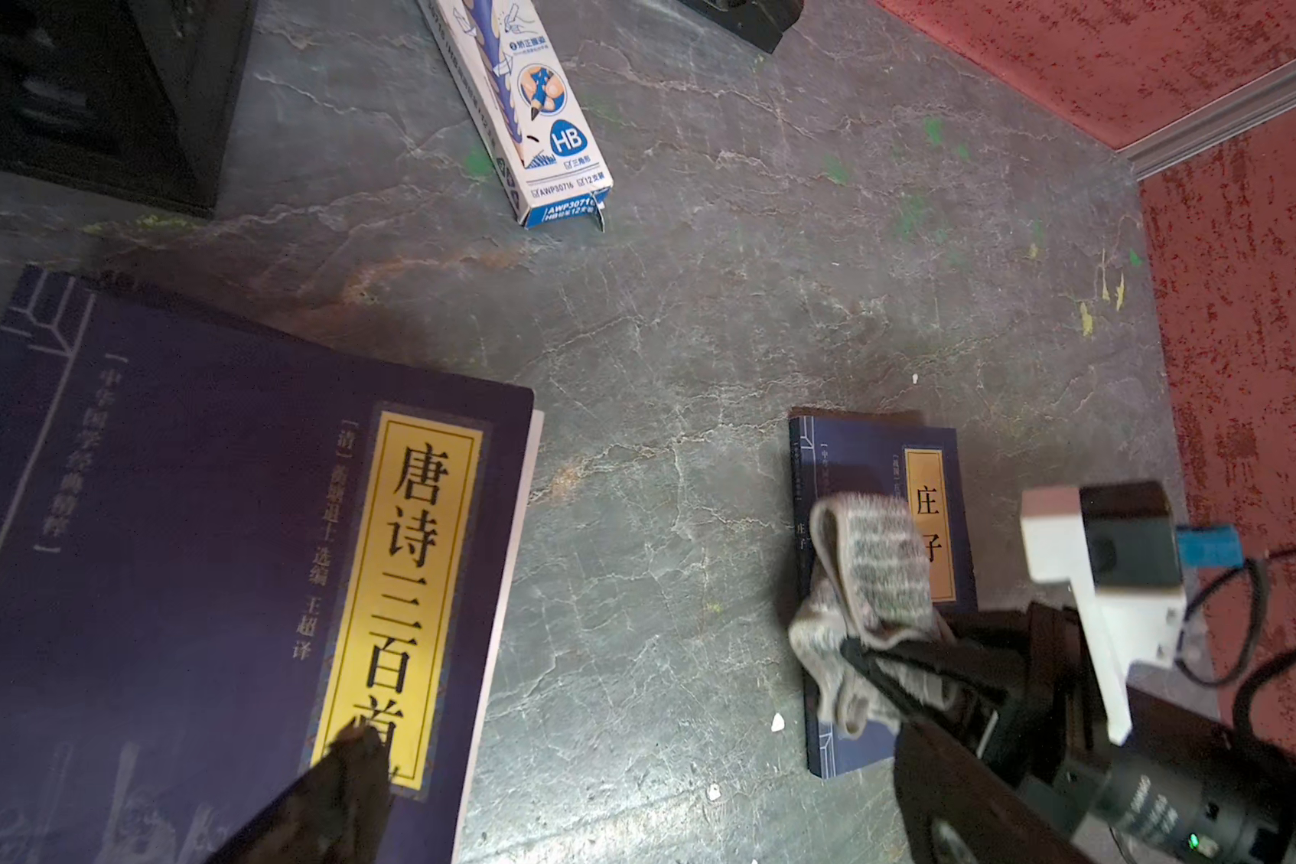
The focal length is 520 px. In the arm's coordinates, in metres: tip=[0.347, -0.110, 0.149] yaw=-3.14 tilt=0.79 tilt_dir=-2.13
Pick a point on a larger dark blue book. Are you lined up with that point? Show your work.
Larger dark blue book: pixel (153, 555)
Where the gripper would land if it went straight down: (488, 640)
Gap right in the image ≈ -0.096 m
Gap up in the image ≈ 0.033 m
Image right, in the arm's axes = (cos(yaw), sin(yaw)) = (cos(-3.14), sin(-3.14)) = (-1.000, -0.002)
Image up, in the arm's axes = (-sin(yaw), cos(yaw)) = (0.002, -1.000)
Move = gap right · image right + gap up · image up = -0.096 · (-1.000, -0.002) + 0.033 · (0.002, -1.000) = (0.096, -0.033) m
Goal = tip + move = (0.347, -0.110) + (0.096, -0.033) = (0.443, -0.143) m
Length of the move = √(0.096² + (-0.033)²) = 0.102 m
Lined up (within 0.02 m)? 0.102 ≥ 0.02, so no
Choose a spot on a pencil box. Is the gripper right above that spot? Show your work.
Pencil box: pixel (540, 120)
Where the gripper would land if it went straight down: (488, 640)
Gap right in the image ≈ 0.009 m
Gap up in the image ≈ 0.219 m
Image right, in the arm's axes = (cos(yaw), sin(yaw)) = (cos(-3.14), sin(-3.14)) = (-1.000, -0.002)
Image up, in the arm's axes = (-sin(yaw), cos(yaw)) = (0.002, -1.000)
Move = gap right · image right + gap up · image up = 0.009 · (-1.000, -0.002) + 0.219 · (0.002, -1.000) = (-0.009, -0.219) m
Goal = tip + move = (0.347, -0.110) + (-0.009, -0.219) = (0.338, -0.329) m
Length of the move = √((-0.009)² + (-0.219)²) = 0.219 m
Lined up (within 0.02 m)? 0.219 ≥ 0.02, so no
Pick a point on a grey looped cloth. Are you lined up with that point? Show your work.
Grey looped cloth: pixel (880, 572)
Where the gripper would land if it went straight down: (488, 640)
Gap right in the image ≈ 0.188 m
Gap up in the image ≈ 0.024 m
Image right, in the arm's axes = (cos(yaw), sin(yaw)) = (cos(-3.14), sin(-3.14)) = (-1.000, -0.002)
Image up, in the arm's axes = (-sin(yaw), cos(yaw)) = (0.002, -1.000)
Move = gap right · image right + gap up · image up = 0.188 · (-1.000, -0.002) + 0.024 · (0.002, -1.000) = (-0.188, -0.024) m
Goal = tip + move = (0.347, -0.110) + (-0.188, -0.024) = (0.159, -0.134) m
Length of the move = √((-0.188)² + (-0.024)²) = 0.190 m
Lined up (within 0.02 m)? 0.190 ≥ 0.02, so no
